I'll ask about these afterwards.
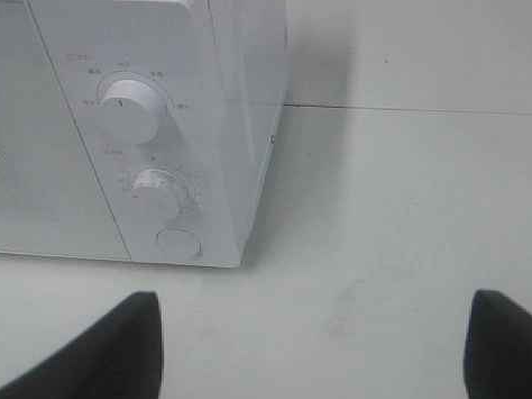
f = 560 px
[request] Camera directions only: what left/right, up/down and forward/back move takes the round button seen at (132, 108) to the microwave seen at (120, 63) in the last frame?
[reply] Left: 0.7 cm, up: 2.6 cm and back: 0.1 cm
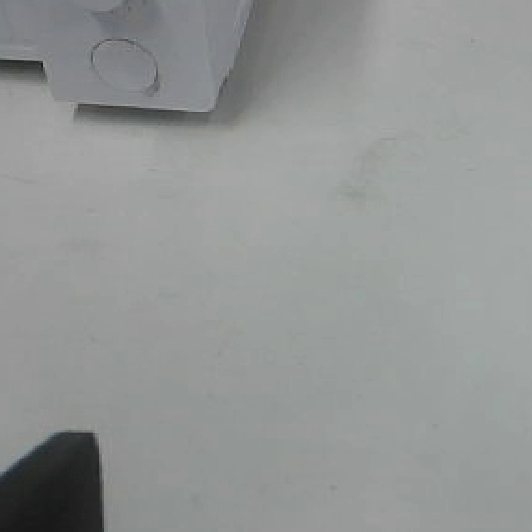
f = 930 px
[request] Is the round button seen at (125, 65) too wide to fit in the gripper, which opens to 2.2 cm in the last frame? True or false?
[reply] True
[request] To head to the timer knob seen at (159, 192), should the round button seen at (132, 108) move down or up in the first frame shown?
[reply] Down
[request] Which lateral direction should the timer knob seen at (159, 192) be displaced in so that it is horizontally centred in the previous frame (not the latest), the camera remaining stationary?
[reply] Right
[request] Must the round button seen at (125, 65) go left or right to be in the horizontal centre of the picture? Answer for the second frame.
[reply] Right
